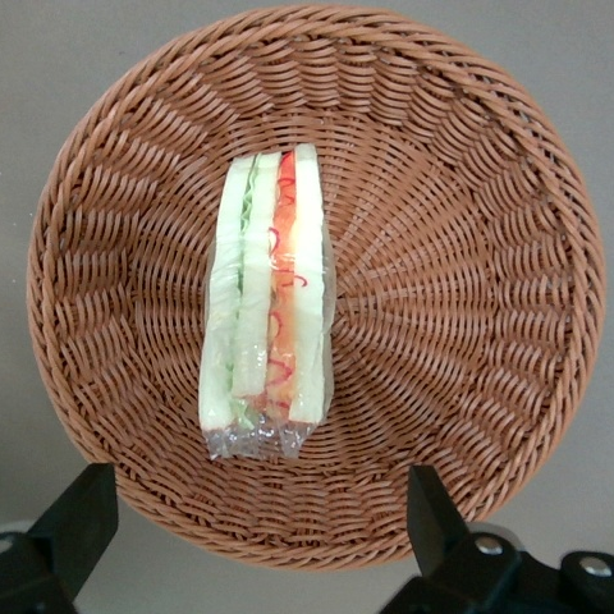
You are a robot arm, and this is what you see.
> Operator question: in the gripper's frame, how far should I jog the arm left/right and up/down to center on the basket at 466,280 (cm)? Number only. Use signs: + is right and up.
10.6, 5.1
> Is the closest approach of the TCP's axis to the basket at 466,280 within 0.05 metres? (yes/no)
no
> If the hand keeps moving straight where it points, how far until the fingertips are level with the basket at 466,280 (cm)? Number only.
12.8
